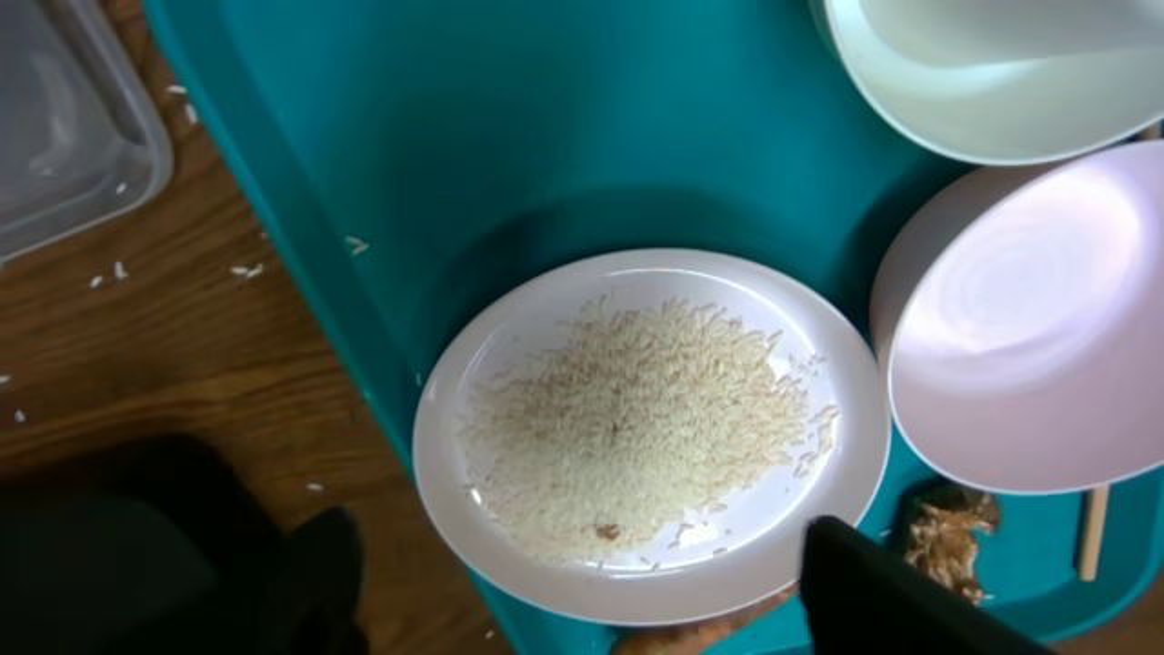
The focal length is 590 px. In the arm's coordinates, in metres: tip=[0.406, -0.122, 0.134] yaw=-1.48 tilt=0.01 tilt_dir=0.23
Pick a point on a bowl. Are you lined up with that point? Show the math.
Bowl: at (661, 584)
Where the gripper would land: (582, 276)
Gap right in the image ≈ 0.039 m
Gap up in the image ≈ -0.162 m
Image right, in the arm's axes = (cos(yaw), sin(yaw)) = (cos(-1.48), sin(-1.48)) = (0.091, -0.996)
Image up, in the arm's axes = (-sin(yaw), cos(yaw)) = (0.996, 0.091)
Move = gap right * image right + gap up * image up = 0.039 * (0.091, -0.996) + (-0.162) * (0.996, 0.091) = (-0.158, -0.054) m
Target = tip + move = (0.406, -0.122) + (-0.158, -0.054) = (0.248, -0.176) m
Distance to move = sqrt((-0.158)^2 + (-0.054)^2) = 0.167 m
Lined up (within 0.02 m)? 0.167 >= 0.02, so no
